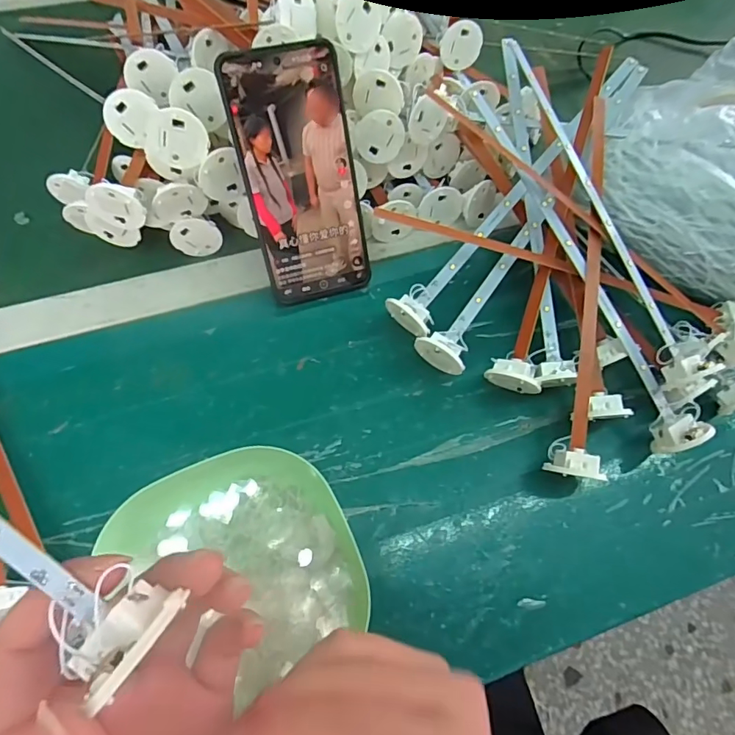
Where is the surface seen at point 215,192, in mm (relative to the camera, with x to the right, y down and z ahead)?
(-109, -126, 348)

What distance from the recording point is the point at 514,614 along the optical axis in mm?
299

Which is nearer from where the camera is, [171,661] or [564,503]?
[171,661]

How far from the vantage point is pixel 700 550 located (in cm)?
32.2

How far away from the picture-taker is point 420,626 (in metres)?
0.29

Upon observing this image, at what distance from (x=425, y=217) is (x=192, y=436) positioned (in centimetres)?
25.6

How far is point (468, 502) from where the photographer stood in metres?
0.33

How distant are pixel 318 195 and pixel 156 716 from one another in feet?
1.00

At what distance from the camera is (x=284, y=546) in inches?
11.64

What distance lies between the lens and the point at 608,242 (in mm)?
348

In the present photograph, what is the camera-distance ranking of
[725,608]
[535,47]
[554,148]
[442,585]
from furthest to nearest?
[725,608]
[535,47]
[554,148]
[442,585]

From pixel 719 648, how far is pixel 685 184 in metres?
1.05

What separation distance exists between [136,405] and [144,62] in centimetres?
25.8

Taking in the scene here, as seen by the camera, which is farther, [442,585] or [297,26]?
[297,26]

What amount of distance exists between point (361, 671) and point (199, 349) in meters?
0.25

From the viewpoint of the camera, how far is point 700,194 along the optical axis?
0.36 metres

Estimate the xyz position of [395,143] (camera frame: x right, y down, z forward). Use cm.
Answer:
(2.2, -17.8, 38.6)

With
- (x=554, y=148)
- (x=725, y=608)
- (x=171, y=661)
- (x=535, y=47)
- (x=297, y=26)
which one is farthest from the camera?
(x=725, y=608)

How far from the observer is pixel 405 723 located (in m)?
0.16

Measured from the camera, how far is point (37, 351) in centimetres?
35.0

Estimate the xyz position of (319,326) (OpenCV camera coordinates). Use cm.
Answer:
(-3.7, -3.1, 37.1)

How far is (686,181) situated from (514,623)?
0.33 metres
